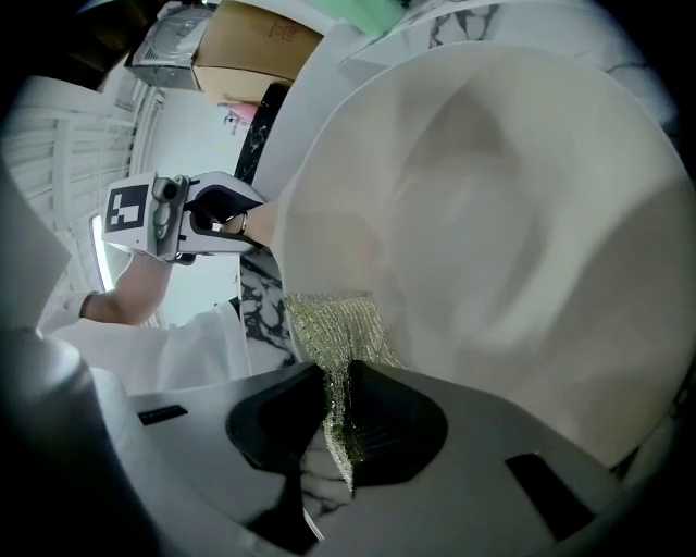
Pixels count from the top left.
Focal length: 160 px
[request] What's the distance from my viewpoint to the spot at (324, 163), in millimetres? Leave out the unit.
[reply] 138
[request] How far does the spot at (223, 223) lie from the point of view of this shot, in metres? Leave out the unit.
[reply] 0.212
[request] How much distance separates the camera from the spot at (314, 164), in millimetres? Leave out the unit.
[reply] 136
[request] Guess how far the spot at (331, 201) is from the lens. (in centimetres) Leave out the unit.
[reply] 15.6
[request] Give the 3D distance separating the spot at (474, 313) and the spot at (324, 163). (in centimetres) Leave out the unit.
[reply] 19.8
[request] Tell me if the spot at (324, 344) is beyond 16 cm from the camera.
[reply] no
